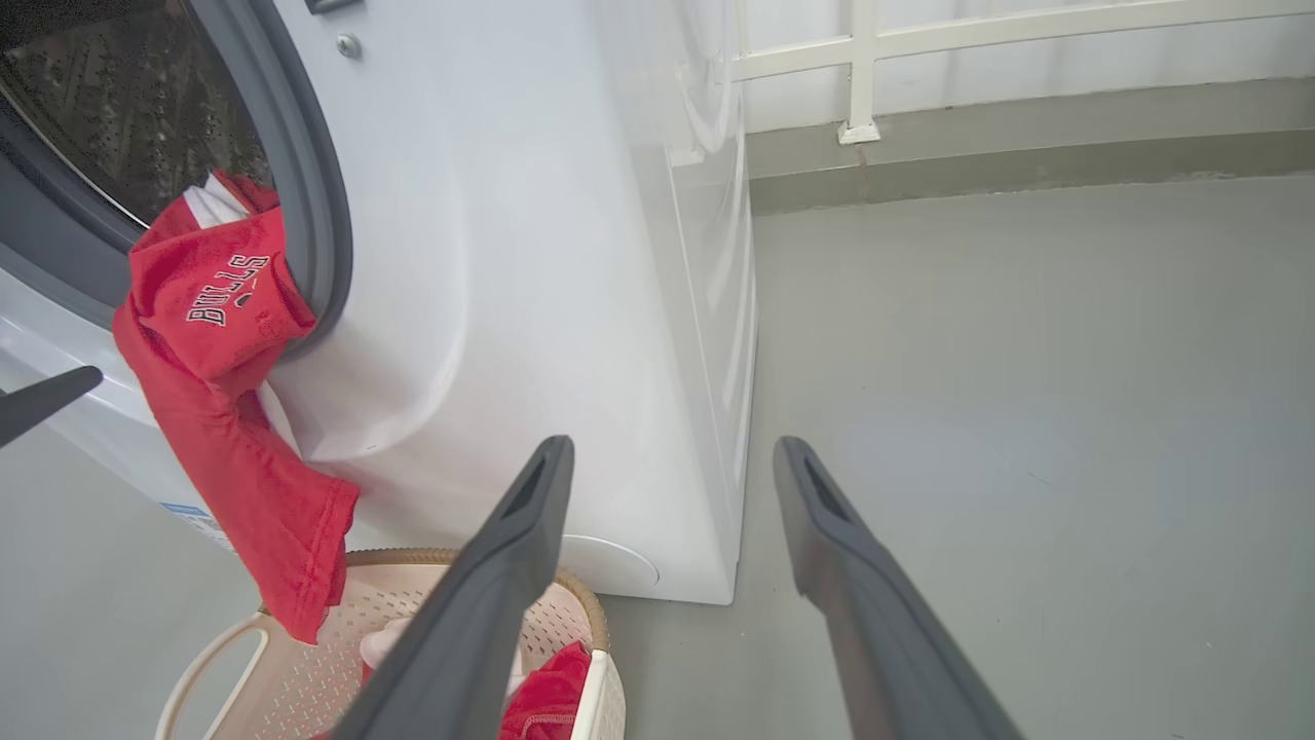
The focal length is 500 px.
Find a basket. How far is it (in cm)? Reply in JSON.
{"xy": [299, 685], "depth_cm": 36.8}
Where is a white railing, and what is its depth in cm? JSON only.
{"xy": [856, 49], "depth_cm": 80.5}
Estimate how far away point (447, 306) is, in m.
0.243
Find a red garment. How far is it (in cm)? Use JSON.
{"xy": [212, 315], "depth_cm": 28.4}
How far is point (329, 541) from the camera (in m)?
0.330
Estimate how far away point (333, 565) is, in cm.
33.4
